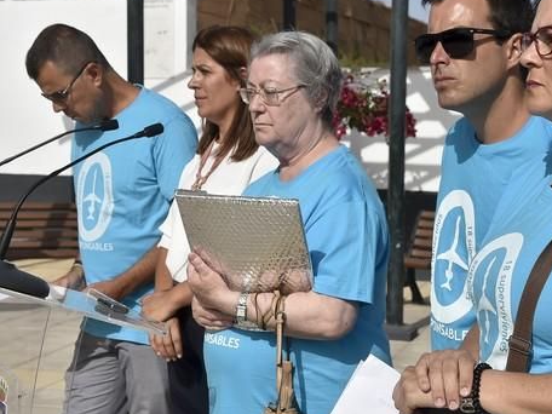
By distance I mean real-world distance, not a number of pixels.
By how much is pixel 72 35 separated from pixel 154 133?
0.68m

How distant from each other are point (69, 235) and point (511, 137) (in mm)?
7005

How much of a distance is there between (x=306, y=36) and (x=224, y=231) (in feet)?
2.06

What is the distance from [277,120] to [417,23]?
17332 millimetres

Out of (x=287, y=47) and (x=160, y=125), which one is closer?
(x=287, y=47)

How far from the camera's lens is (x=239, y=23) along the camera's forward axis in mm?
15181

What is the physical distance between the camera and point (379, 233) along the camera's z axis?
2512mm

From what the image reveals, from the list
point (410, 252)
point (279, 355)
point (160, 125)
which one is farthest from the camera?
point (410, 252)

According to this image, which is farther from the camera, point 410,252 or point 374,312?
point 410,252

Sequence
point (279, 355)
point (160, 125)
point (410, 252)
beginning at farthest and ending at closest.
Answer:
point (410, 252) > point (160, 125) > point (279, 355)

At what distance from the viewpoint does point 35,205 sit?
960 cm

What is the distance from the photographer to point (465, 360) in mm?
1743

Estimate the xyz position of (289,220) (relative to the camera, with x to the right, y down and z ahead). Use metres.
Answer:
(0.03, 0.03, 2.25)

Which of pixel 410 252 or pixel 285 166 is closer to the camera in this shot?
pixel 285 166

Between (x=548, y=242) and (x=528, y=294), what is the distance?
0.09m

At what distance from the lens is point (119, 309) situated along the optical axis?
8.05ft

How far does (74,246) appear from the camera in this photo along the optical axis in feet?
29.5

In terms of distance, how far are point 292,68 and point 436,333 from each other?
0.73 meters

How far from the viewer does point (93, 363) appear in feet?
11.1

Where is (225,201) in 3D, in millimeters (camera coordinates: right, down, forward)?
(-108, -12, 2318)

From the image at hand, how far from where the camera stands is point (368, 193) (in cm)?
256

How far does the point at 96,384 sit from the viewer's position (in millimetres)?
3377

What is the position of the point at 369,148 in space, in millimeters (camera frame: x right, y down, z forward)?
(901, -564, 10309)
